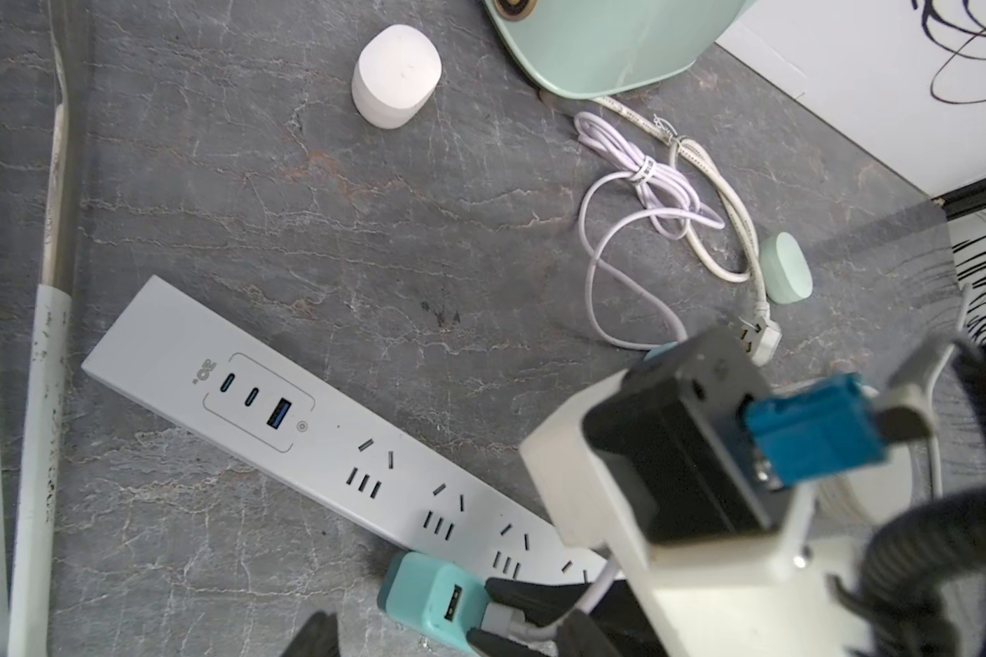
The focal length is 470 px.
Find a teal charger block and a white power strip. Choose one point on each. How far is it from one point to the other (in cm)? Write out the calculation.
Teal charger block: at (433, 596), depth ≈ 19.6 cm
White power strip: at (172, 354), depth ≈ 19.0 cm
Difference in the image plane ≈ 14.1 cm
Depth difference = 19.6 - 19.0 = 0.6 cm
Distance = √(difference in the image plane² + depth difference²) = √(14.1² + 0.6²) = 14.1 cm
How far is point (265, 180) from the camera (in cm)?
25.3
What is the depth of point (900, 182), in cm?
62.2
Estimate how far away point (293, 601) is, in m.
0.220
